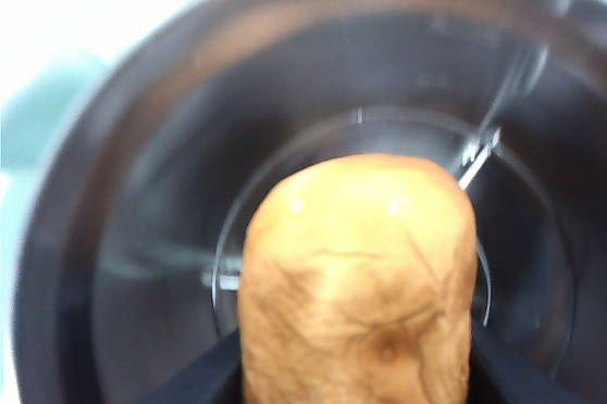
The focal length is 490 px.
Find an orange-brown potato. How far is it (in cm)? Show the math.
Position in the image: (359, 307)
Edges: (237, 311), (471, 311)
Span in the image = 471 - 237 = 234 px
Physical span ≈ 4.2 cm
Depth = focal length · physical span / span in the image = 490 · 4.2 / 234 = 8.8 cm
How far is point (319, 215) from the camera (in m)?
0.084
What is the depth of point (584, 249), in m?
0.133
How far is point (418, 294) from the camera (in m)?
0.081
